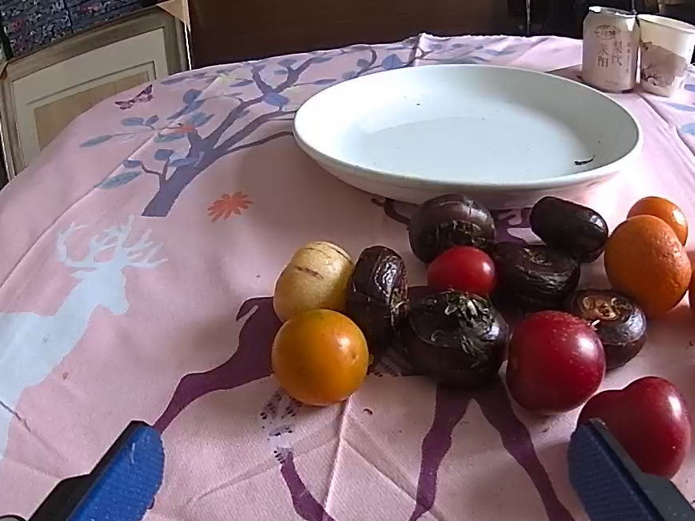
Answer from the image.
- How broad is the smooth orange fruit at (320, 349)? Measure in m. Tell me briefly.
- I'd estimate 0.036 meters.
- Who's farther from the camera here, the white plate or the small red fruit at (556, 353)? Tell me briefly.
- Looks like the white plate.
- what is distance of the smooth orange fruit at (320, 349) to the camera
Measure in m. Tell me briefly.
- It's roughly 0.178 meters from the lens.
